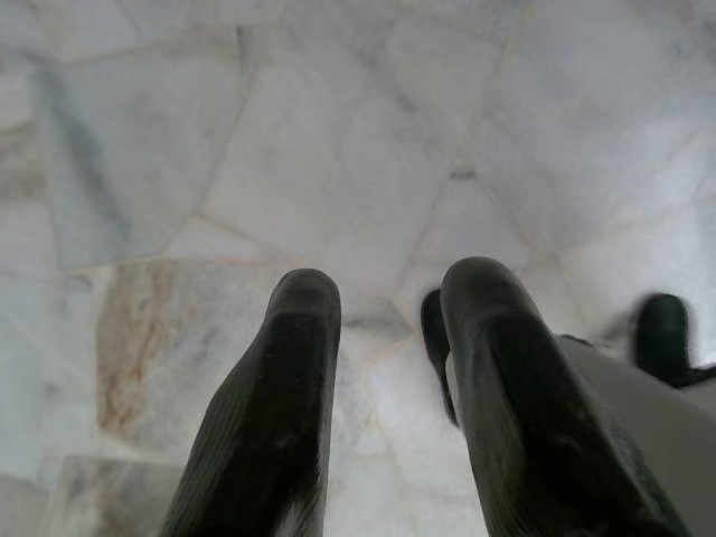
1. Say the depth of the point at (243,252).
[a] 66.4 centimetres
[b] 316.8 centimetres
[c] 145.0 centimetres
[a] 66.4 centimetres
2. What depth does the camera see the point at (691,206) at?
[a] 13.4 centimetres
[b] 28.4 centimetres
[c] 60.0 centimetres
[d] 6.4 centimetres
[c] 60.0 centimetres
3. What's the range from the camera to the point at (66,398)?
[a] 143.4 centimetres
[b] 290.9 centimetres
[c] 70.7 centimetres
[c] 70.7 centimetres
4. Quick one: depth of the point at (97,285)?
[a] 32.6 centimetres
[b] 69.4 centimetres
[b] 69.4 centimetres
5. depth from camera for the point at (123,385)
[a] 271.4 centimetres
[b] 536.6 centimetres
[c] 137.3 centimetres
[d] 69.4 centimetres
[d] 69.4 centimetres
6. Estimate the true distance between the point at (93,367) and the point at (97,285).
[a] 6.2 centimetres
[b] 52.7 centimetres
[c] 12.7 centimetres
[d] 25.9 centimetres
[c] 12.7 centimetres
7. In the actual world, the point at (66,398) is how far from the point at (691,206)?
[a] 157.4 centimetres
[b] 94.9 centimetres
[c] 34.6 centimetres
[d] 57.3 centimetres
[b] 94.9 centimetres
